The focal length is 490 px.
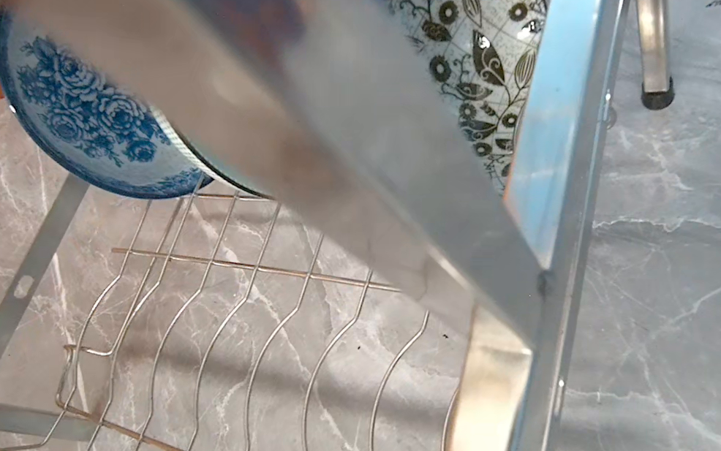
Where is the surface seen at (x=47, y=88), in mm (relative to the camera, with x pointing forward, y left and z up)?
(267, 135, 57)

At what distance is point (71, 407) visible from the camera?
36.6cm

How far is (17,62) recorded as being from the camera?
264 mm

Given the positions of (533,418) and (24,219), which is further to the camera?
(24,219)

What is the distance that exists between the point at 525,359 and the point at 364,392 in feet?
0.638

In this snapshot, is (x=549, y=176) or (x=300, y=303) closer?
(x=549, y=176)

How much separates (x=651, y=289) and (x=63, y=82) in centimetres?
28.5

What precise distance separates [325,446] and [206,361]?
0.101m

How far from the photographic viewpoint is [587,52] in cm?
9.1

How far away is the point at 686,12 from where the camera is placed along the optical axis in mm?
246

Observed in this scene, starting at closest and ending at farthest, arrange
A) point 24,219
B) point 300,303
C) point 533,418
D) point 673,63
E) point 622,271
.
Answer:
1. point 533,418
2. point 622,271
3. point 673,63
4. point 300,303
5. point 24,219

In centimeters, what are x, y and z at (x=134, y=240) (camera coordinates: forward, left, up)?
(40.9, 15.6, -1.2)

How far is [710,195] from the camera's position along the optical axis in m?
0.201

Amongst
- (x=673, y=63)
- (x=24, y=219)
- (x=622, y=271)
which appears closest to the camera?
(x=622, y=271)

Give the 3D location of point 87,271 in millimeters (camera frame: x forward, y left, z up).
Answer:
(422, 192, -34)

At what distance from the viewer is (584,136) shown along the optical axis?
88 mm

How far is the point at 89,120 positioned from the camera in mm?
273

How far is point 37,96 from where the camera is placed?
10.47 inches

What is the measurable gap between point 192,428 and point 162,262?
0.120 metres

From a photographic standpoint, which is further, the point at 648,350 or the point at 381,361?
the point at 381,361

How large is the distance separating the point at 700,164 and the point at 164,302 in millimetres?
335

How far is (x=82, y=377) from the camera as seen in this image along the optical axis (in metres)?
0.374
